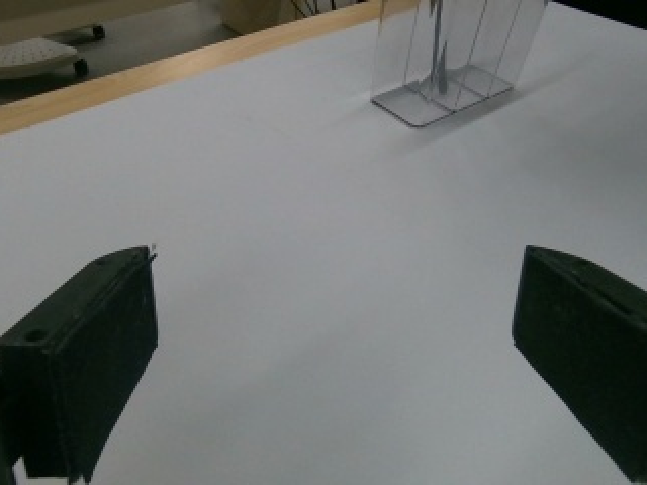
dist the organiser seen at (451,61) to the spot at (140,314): 310 mm
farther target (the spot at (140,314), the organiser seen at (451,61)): the organiser seen at (451,61)
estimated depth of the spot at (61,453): 61 mm
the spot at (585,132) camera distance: 358 mm
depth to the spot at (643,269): 260 mm
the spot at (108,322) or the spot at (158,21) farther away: the spot at (158,21)
